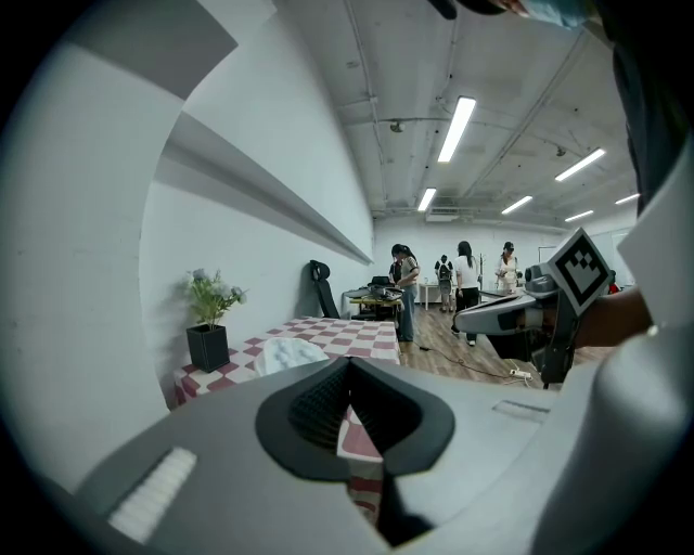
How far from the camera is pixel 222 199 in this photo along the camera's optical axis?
0.545 meters

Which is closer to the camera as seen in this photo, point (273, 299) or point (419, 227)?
point (273, 299)

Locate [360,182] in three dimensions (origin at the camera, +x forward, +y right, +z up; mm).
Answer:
(3054, 315, 1915)

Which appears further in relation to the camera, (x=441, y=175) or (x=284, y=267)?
(x=441, y=175)

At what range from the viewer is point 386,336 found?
0.697 meters

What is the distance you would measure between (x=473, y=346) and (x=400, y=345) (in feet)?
3.607

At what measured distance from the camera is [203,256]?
1.586ft

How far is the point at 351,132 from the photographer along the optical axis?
6.521ft

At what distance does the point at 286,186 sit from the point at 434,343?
267.4 cm

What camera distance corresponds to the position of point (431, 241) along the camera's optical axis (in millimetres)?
4769

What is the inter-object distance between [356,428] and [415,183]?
4.480m

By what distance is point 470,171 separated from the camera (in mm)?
2751

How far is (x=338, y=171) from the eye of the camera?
162.8 cm

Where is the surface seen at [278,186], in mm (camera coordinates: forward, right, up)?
(725, -334, 448)

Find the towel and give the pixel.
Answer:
[285,353]

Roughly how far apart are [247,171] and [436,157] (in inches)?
137.30

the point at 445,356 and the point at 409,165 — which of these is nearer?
the point at 445,356

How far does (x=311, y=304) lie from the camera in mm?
1355
